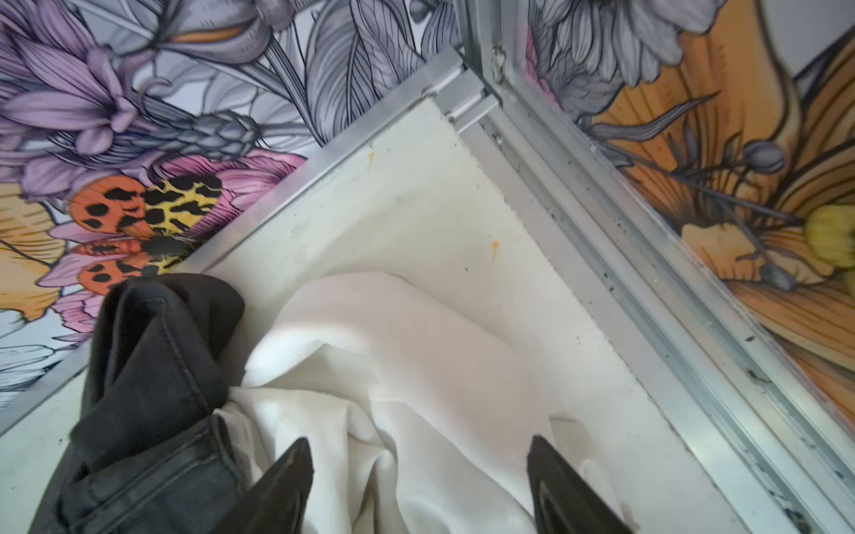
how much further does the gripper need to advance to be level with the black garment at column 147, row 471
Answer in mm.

19mm.

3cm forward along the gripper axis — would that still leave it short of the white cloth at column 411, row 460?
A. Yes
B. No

B

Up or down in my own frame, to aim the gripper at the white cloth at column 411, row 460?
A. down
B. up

A

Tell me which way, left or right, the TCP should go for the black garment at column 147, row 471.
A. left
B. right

A

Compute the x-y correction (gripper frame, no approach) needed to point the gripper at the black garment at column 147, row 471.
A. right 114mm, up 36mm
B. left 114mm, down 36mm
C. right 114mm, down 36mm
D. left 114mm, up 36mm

B

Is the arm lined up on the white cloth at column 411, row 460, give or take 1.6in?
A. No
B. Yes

B

